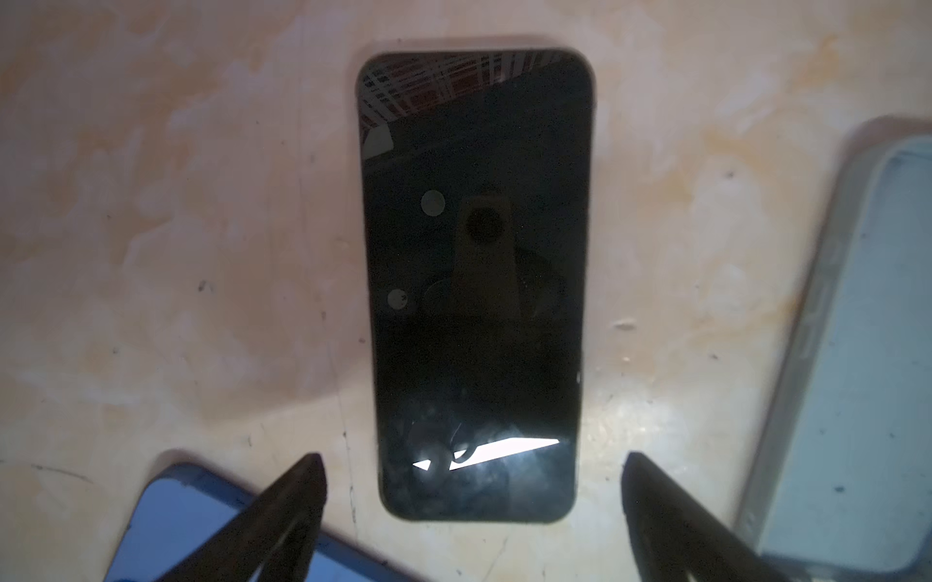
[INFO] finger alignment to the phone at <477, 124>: 0.3 cm right, 8.5 cm up
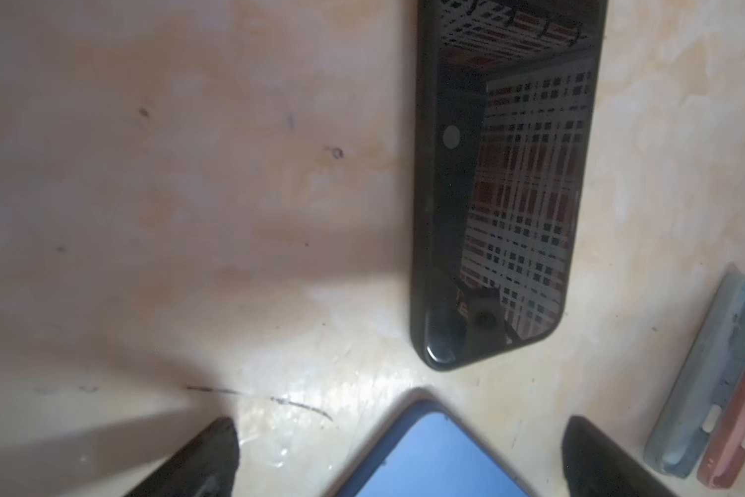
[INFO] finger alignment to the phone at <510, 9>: 3.6 cm right, 10.3 cm up
